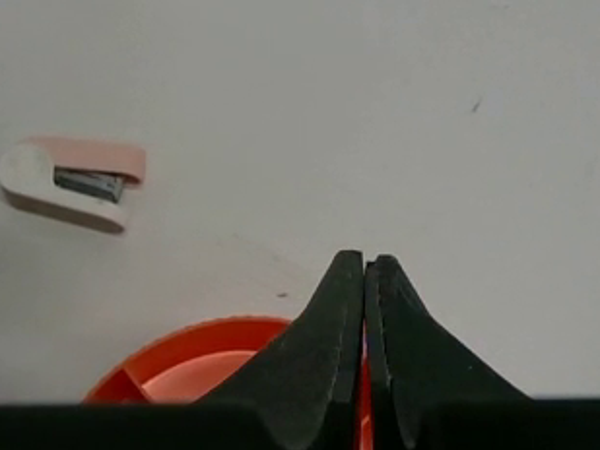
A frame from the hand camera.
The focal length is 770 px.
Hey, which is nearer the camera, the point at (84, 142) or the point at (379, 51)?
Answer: The point at (84, 142).
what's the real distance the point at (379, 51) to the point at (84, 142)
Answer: 180 mm.
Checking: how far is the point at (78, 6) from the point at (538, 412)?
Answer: 446 mm.
